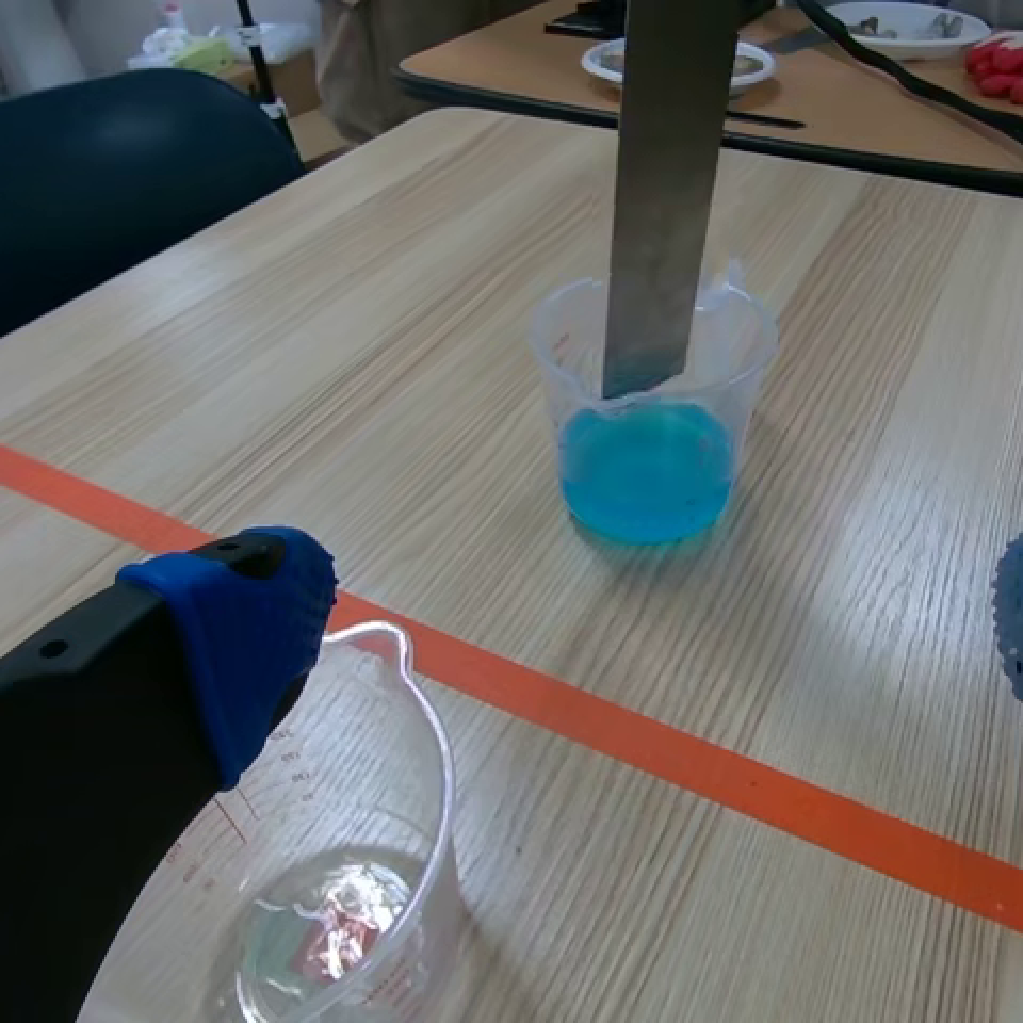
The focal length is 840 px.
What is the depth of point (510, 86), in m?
0.789
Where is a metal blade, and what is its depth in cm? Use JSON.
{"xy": [680, 41], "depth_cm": 25.9}
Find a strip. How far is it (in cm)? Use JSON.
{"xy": [968, 879], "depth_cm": 25.1}
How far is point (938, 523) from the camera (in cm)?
36.3
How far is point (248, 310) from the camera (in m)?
0.498
